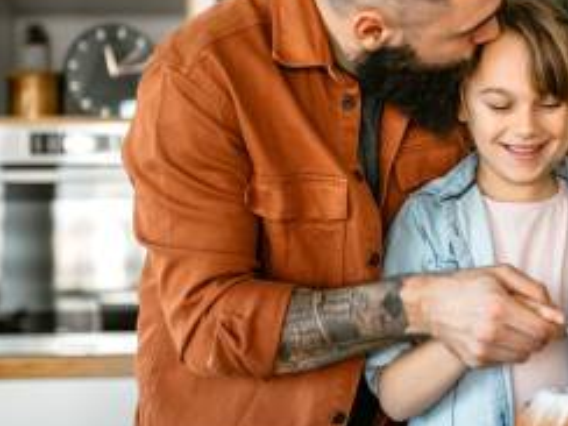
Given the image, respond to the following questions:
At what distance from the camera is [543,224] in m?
2.12

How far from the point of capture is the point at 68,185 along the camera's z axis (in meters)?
4.32

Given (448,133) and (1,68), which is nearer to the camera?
(448,133)

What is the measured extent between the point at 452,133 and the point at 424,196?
12cm

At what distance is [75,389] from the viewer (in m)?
4.23

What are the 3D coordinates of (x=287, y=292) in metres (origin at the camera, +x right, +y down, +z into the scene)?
(0.01, 0.11, 1.81)

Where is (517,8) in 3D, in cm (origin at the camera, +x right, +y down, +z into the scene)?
(37, -33, 206)

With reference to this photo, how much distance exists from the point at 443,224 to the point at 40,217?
8.16ft

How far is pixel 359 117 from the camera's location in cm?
208

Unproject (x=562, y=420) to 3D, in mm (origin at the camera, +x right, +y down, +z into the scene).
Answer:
(328, 246, 1537)

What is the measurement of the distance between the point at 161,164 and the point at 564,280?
2.17 ft

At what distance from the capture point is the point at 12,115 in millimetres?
4559

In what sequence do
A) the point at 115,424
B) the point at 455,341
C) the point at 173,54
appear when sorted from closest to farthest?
1. the point at 455,341
2. the point at 173,54
3. the point at 115,424

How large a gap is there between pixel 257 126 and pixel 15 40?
123 inches

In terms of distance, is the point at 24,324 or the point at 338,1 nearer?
the point at 338,1

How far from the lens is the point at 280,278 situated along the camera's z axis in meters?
2.02

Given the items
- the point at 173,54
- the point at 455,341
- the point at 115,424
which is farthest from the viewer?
the point at 115,424

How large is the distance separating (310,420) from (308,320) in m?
0.21

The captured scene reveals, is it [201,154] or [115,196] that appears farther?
[115,196]

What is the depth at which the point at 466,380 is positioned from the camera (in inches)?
75.5

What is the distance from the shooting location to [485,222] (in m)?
2.08

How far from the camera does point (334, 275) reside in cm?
202

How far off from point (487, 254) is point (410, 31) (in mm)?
373
